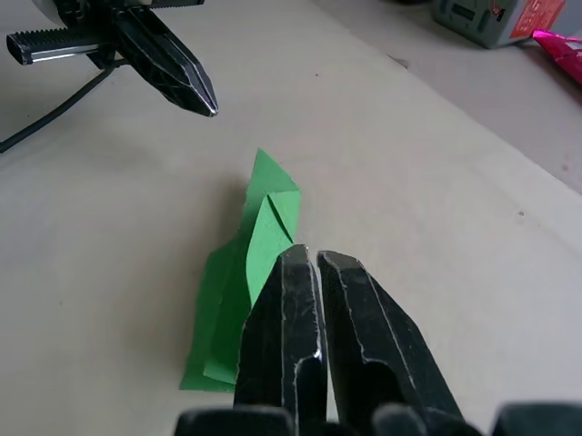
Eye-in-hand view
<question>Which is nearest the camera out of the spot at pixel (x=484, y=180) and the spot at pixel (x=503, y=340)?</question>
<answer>the spot at pixel (x=503, y=340)</answer>
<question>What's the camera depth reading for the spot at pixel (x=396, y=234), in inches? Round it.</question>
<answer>about 8 in</answer>
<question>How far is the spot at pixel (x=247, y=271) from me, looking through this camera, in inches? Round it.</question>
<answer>about 6 in</answer>
